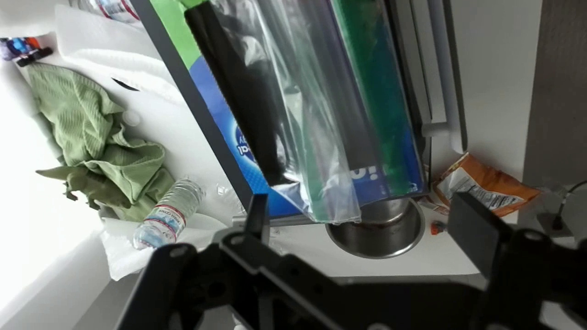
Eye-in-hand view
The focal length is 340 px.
At what distance from the camera does the green cloth @ <96, 124> appear? Reply in plain English.
Seen from the camera, the green cloth @ <96, 124> lies at a depth of 0.56m.
Note to self: check how much farther the spot at <219, 200> is from the camera than the orange snack bag @ <491, 186>. Reply in plain English.
The depth offset of the spot at <219, 200> relative to the orange snack bag @ <491, 186> is 0.14m.
Is the camera more than 0.7m away from the spot at <168, 75>? Return a boolean.
false
Is it the case that the spot at <428, 67> lies farther from the camera than the metal pot @ <381, 234>? Return a boolean.
false
Is the spot at <442, 71> nearer the camera than the spot at <113, 29> is? Return a boolean.
true
How far away does the spot at <70, 167> sit from the point where this was shot? Reply in plain English.
The spot at <70, 167> sits 0.60m from the camera.
how far between the green cloth @ <96, 124> and the orange snack bag @ <491, 186>
Reply in plain English.
The segment joining the green cloth @ <96, 124> and the orange snack bag @ <491, 186> has a length of 0.63m.
